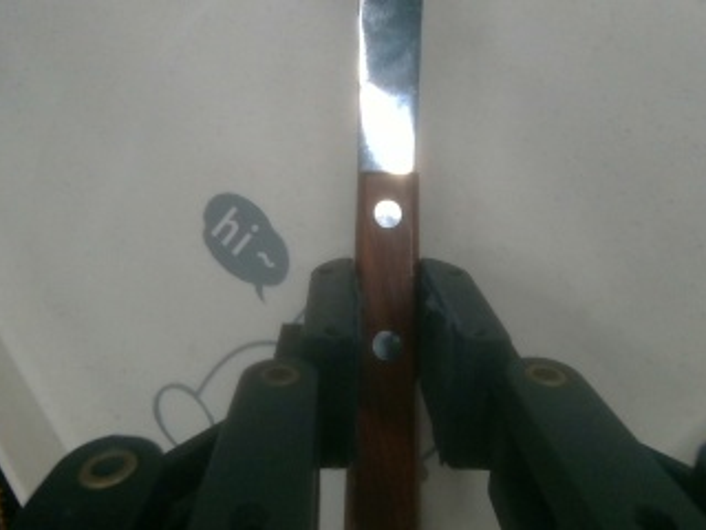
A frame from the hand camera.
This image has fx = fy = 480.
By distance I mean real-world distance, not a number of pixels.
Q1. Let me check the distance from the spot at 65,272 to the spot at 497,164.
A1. The distance of the spot at 65,272 from the spot at 497,164 is about 13.4 cm.

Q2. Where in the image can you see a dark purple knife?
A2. No dark purple knife in view, so I can't say.

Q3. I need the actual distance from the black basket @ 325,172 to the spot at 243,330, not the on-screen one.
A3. I can't see the black basket here.

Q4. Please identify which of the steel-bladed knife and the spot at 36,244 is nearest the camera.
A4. Between the steel-bladed knife and the spot at 36,244, the one closer to the camera is the steel-bladed knife.

